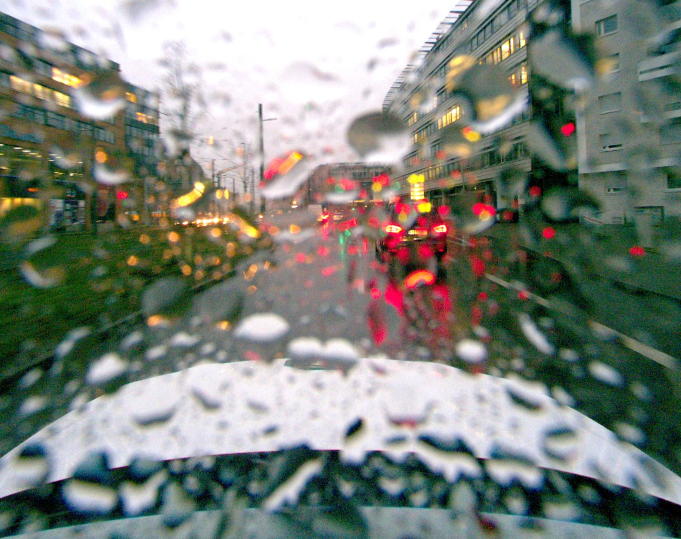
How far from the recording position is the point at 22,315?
5625 millimetres

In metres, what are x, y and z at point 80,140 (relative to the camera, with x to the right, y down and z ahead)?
(-37.57, -18.12, 52.87)

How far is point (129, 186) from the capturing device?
3311 cm

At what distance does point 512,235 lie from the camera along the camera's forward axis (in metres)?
22.2

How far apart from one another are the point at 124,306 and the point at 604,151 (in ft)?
111

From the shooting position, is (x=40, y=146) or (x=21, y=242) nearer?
(x=21, y=242)

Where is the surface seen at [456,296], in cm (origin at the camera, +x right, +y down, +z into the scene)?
(296, 62, 1093)

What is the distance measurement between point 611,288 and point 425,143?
49276 mm

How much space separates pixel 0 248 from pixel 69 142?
1556 inches

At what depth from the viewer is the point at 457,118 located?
5207 centimetres

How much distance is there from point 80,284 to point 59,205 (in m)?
53.7

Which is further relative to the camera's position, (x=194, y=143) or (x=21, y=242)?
(x=21, y=242)

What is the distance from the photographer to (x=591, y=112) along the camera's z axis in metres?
29.9

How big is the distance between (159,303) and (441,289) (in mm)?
7187

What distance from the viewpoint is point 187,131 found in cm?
980

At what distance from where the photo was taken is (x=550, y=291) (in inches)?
317

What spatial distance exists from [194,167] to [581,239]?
16.2 m

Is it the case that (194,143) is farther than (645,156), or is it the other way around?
(645,156)

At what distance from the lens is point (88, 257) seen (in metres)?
14.8

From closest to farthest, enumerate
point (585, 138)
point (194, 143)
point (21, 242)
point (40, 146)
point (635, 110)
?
point (194, 143), point (21, 242), point (635, 110), point (585, 138), point (40, 146)

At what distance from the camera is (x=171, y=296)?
672cm

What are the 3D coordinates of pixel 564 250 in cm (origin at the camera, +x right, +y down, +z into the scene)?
(731, -70, 1394)

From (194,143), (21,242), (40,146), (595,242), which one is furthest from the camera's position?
(40,146)
